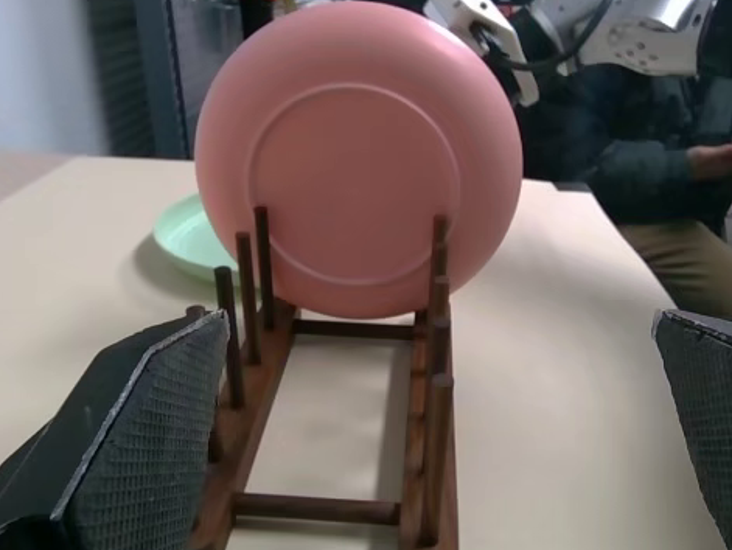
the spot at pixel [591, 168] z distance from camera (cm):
104.2
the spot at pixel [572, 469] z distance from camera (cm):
29.5
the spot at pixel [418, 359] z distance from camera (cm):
35.2
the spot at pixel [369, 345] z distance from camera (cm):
38.8
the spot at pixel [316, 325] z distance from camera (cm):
39.5
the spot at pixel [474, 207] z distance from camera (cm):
33.7
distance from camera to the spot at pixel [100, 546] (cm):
6.2
